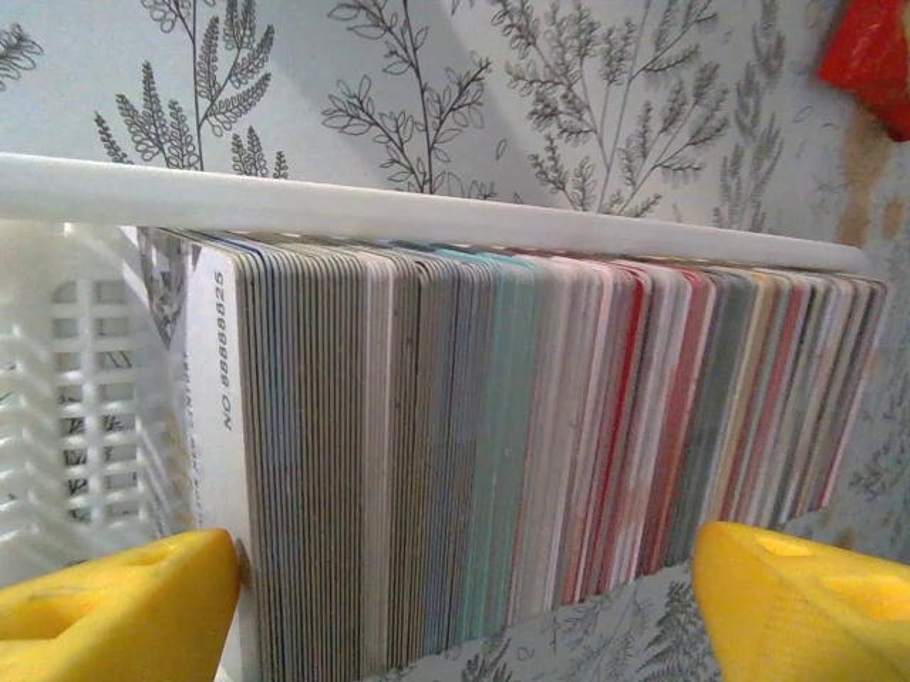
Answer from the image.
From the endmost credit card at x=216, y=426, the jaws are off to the right as seen in the photo.
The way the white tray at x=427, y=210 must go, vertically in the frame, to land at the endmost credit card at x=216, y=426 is down.
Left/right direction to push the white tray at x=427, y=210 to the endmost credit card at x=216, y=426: left.
